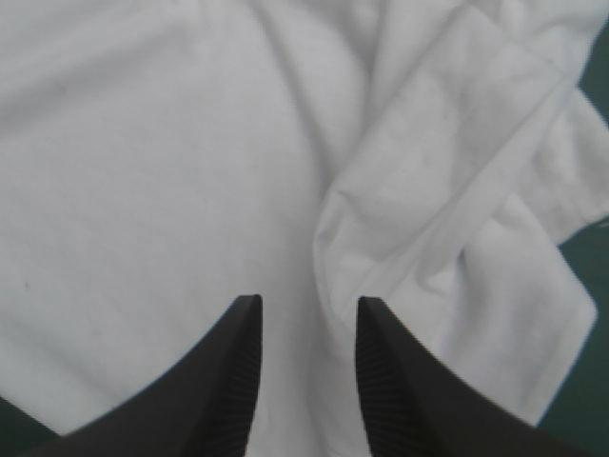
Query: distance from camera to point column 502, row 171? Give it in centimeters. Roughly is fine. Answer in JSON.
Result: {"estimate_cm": 19}
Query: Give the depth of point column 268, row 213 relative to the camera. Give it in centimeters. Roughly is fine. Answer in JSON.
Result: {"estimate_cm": 22}
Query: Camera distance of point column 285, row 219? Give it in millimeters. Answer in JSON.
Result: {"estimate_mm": 217}
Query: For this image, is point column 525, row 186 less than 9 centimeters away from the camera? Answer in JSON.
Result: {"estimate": false}
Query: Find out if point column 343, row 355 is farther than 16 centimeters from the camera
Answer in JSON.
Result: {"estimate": true}
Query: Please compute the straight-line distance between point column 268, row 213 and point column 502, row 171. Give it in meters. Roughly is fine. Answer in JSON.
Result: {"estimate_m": 0.10}
